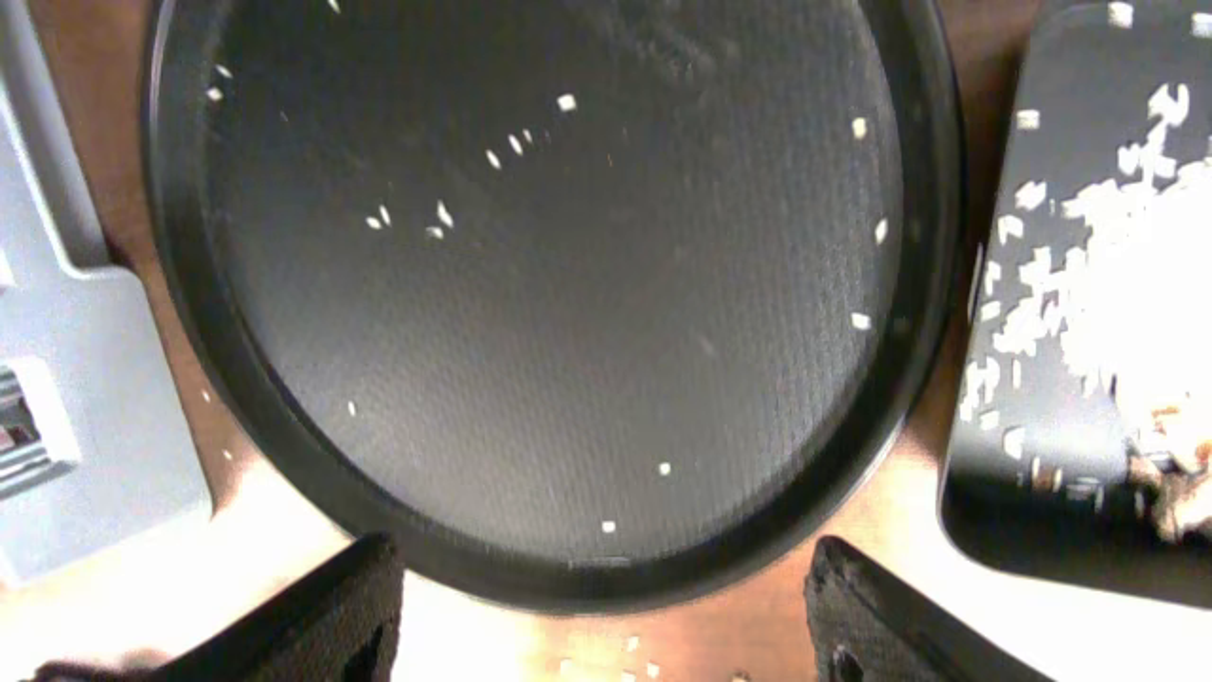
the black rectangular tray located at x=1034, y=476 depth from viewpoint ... 0.23 meters
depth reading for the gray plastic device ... 0.34 meters
